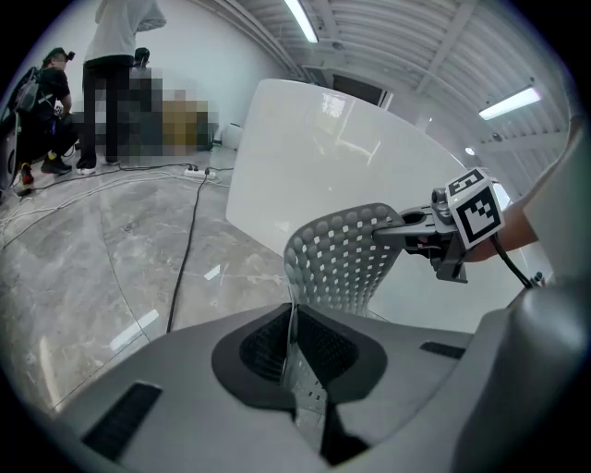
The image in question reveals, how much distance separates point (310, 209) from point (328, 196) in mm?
68

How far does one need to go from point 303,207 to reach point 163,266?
451 mm

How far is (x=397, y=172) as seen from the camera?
0.29 m

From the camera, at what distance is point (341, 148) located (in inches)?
12.70

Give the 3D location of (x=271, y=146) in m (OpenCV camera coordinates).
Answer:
(-0.071, -0.282, 0.396)

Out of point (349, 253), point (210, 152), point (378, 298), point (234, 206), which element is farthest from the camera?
point (210, 152)

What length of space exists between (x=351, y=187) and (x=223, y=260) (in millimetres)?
440

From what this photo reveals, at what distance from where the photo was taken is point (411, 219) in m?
0.20

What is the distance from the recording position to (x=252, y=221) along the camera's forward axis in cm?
53.7

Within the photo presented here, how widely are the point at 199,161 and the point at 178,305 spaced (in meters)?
1.47

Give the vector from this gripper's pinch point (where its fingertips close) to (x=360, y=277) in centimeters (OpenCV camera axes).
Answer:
(11.1, 2.2, 12.0)

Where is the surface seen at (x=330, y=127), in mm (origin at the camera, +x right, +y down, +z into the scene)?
(97, -285, 311)

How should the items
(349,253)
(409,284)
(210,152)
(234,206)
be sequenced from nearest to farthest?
(349,253), (409,284), (234,206), (210,152)

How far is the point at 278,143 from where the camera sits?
0.38m

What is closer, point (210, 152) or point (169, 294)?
point (169, 294)

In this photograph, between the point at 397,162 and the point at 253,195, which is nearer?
the point at 397,162

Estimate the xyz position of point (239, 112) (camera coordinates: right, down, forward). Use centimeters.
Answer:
(-121.7, -279.0, 243.8)

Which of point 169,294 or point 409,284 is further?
point 409,284

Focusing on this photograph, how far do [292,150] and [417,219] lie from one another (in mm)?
362

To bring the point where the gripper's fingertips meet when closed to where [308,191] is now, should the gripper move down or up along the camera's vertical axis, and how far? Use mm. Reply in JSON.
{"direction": "up", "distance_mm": 185}

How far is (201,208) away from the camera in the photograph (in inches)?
22.99

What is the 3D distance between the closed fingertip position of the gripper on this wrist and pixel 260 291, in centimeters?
31.5

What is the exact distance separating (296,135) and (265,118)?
130 millimetres

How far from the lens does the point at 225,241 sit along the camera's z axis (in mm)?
489

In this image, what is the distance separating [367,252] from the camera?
0.21 meters

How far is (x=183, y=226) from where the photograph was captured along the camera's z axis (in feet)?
1.48

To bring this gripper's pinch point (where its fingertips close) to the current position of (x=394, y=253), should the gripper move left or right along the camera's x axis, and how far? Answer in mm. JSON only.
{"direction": "right", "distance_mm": 173}
